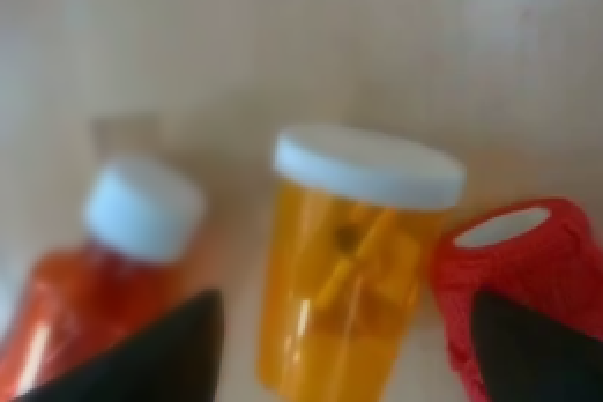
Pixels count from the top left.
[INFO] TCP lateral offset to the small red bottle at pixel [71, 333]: Left 7.3 centimetres.
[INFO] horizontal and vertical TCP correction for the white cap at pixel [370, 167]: Right 0.4 centimetres / up 3.2 centimetres.
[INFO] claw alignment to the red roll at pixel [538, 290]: Right 4.2 centimetres / up 0.5 centimetres.
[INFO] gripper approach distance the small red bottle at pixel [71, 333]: 1.4 centimetres.
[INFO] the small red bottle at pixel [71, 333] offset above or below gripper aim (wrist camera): Down 1.5 centimetres.
